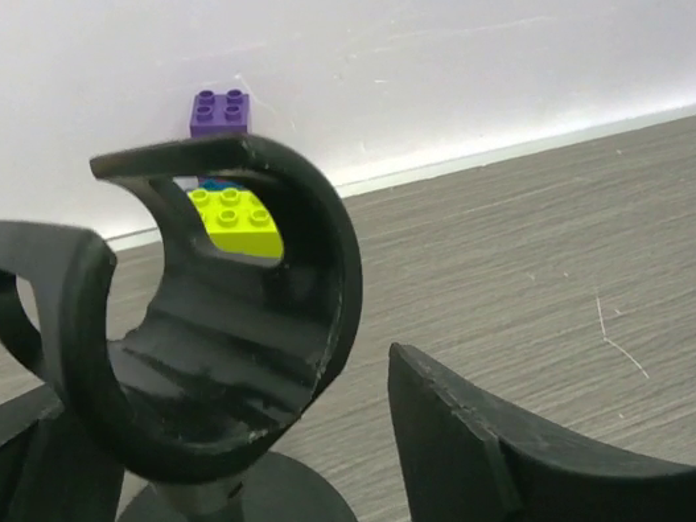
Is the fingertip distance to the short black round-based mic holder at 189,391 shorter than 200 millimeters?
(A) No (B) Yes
(B)
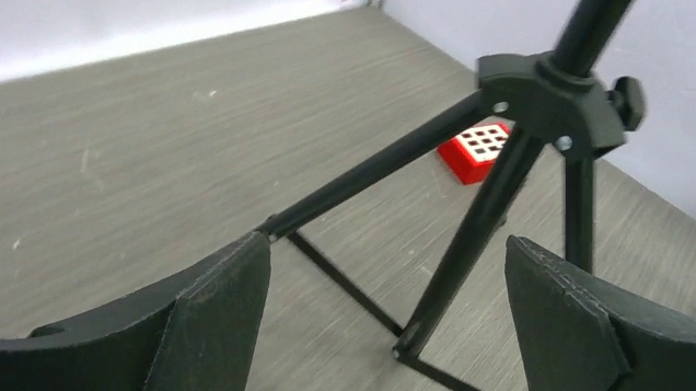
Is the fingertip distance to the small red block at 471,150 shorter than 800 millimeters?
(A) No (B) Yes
(B)
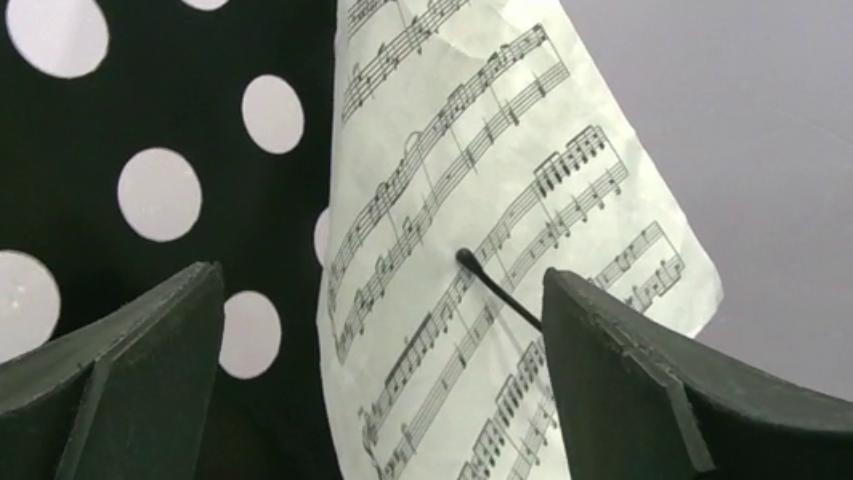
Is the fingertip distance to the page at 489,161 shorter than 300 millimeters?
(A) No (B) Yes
(B)
